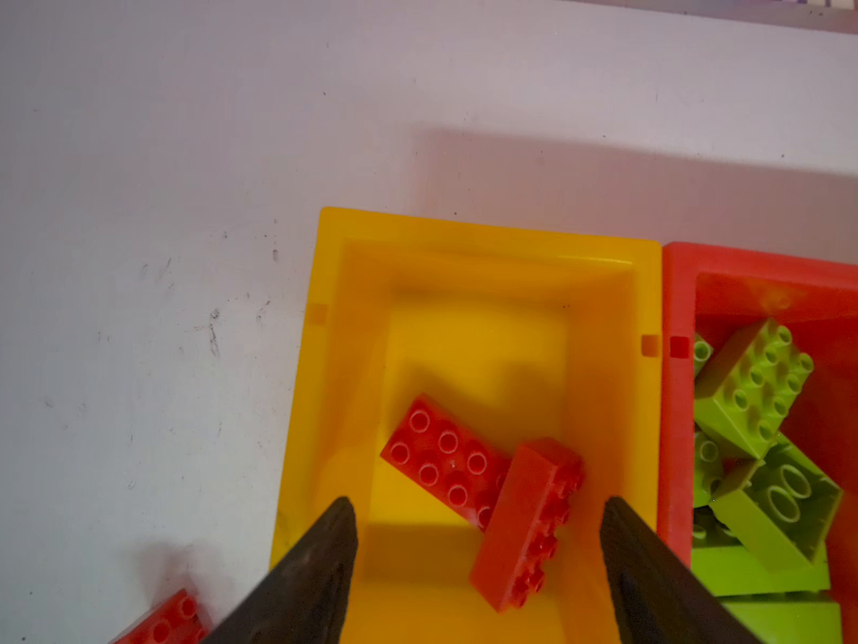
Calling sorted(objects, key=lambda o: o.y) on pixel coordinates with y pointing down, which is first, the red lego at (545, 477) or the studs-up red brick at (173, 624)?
the red lego
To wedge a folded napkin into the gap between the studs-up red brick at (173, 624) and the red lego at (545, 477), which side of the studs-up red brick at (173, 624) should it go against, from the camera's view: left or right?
right
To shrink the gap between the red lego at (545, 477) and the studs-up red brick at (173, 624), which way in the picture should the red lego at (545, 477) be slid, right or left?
left
